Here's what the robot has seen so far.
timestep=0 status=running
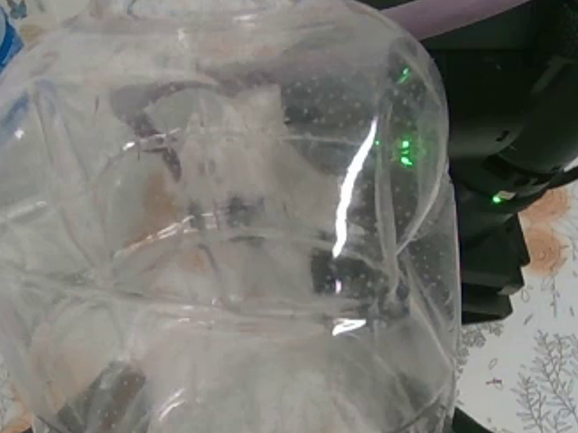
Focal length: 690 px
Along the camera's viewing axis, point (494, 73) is 202 mm out.
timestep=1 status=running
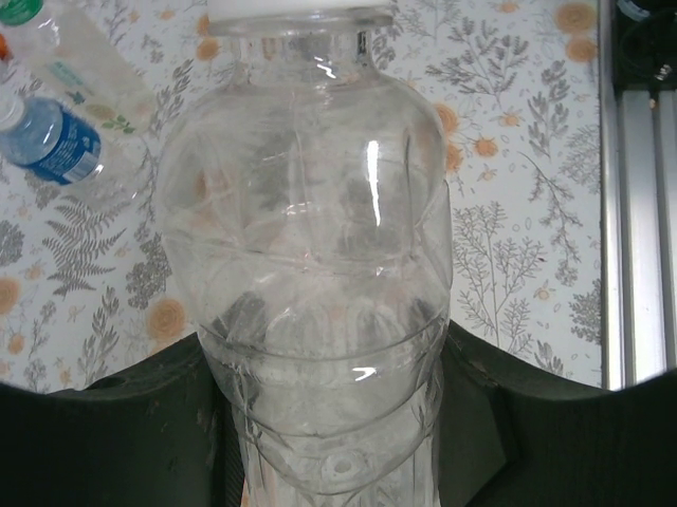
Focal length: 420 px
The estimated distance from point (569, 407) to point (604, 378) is 344 mm.
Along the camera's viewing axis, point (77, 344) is 402 mm out.
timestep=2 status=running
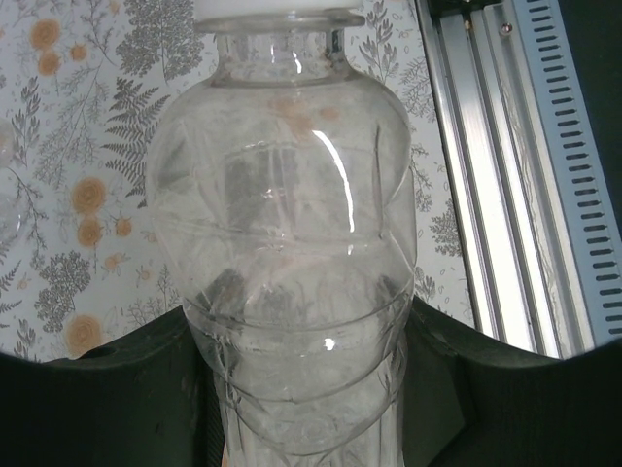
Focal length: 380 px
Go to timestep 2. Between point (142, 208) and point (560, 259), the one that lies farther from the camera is point (142, 208).
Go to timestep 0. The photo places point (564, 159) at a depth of 249 mm.
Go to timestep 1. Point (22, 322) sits 420 mm from the camera.
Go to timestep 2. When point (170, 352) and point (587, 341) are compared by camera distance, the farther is point (587, 341).
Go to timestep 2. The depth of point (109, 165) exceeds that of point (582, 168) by 68 mm.
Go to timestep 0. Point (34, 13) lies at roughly 449 mm from the camera.
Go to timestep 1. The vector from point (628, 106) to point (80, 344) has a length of 570 mm.
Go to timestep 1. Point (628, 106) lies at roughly 382 mm from the camera.
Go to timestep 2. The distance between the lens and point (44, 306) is 395 mm.
